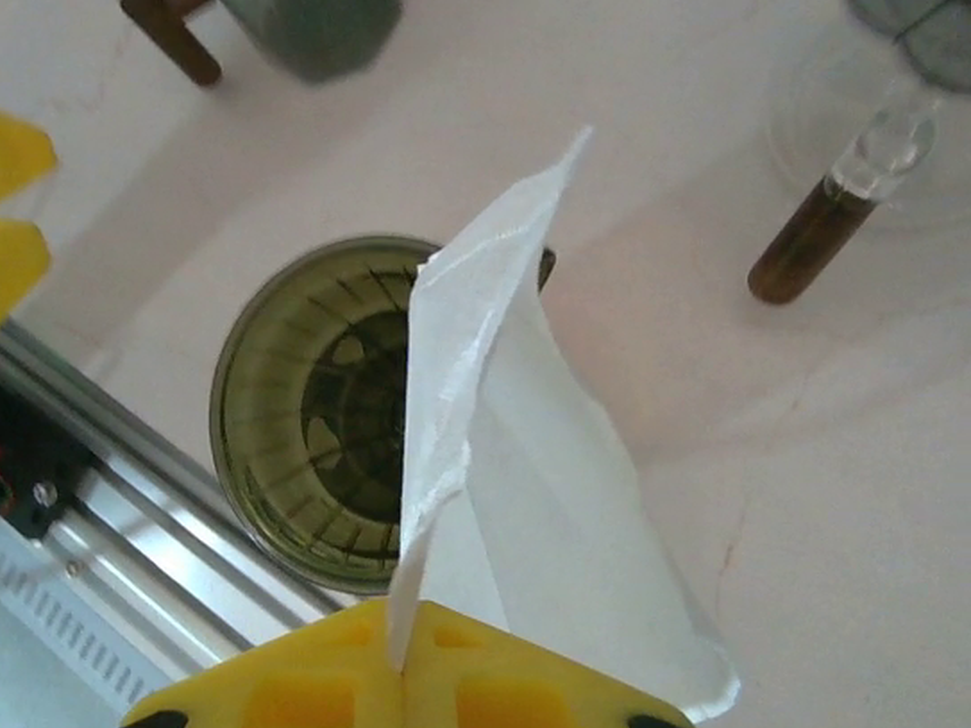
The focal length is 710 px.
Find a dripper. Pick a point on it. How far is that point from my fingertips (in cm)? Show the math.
Where the fingertips would meet: pixel (405, 634), depth ≈ 9.4 cm
Dripper: pixel (310, 410), depth ≈ 24.2 cm
Ahead = object depth − fingertip depth = 24.2 − 9.4 = 14.8 cm
Right of the fingertips ≈ -3.1 cm
Down from the fingertips ≈ -2.4 cm
Total distance = √(ahead² + right² + down²) = √(14.8² + (-3.1)² + (-2.4)²) = 15.3 cm
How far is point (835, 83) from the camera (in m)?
0.320
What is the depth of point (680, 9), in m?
0.347
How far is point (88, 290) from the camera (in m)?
0.456
